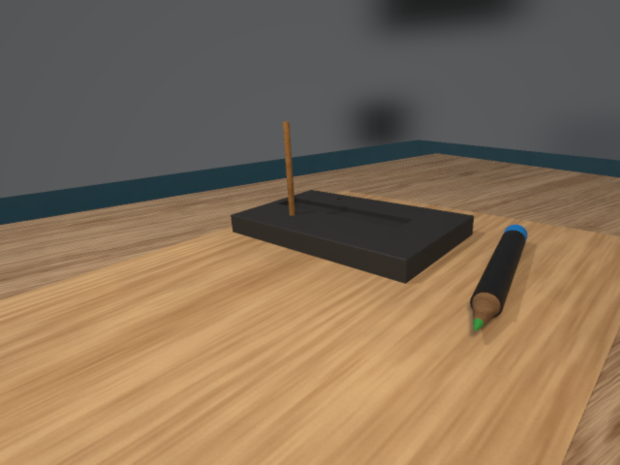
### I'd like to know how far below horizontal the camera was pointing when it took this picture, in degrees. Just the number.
19

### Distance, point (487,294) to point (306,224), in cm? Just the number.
13.5

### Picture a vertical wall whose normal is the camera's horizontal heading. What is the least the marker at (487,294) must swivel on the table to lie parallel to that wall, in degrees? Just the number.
58

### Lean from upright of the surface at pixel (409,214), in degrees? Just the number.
88

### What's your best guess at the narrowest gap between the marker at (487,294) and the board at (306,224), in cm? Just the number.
2.2

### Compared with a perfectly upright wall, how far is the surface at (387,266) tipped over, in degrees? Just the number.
0

